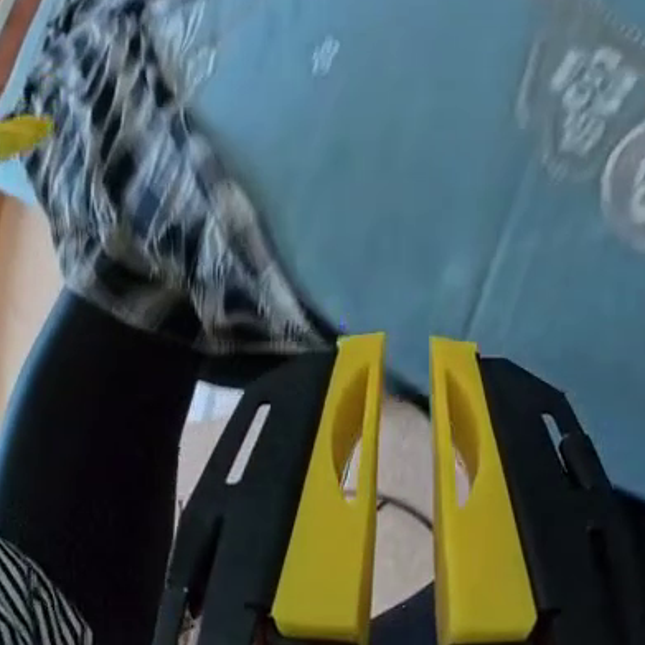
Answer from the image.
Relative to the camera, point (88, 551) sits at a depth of 30 centimetres.
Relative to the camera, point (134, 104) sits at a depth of 38 centimetres.
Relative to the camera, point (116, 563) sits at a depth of 31 centimetres.
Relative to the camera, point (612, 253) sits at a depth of 15 centimetres.
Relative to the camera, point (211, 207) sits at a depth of 29 centimetres.
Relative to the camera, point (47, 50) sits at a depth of 59 centimetres.
